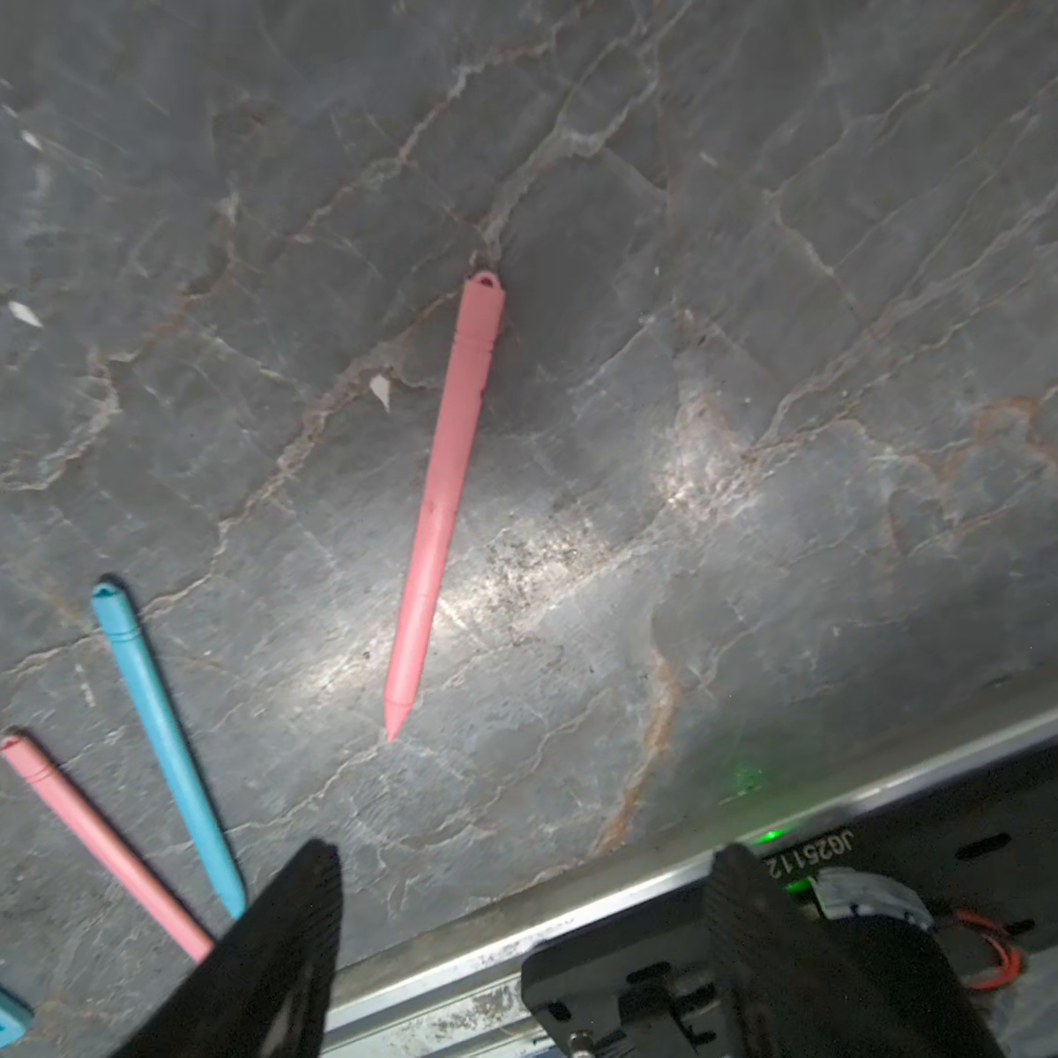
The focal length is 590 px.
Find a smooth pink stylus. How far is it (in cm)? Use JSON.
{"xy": [485, 295], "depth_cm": 12.7}
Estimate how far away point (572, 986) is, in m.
0.198
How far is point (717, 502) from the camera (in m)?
0.150
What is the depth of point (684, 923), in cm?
19.3
